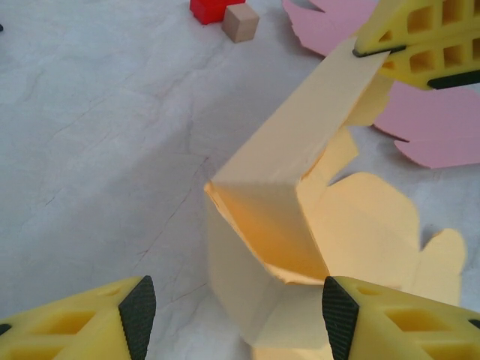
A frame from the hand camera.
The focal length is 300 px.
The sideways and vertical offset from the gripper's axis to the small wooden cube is 0.6 centimeters to the right and 9.0 centimeters up.
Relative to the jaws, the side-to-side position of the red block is 3.2 centimeters to the left.
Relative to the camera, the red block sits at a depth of 34.8 centimeters.
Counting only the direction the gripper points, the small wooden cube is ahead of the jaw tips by 31.2 centimeters.
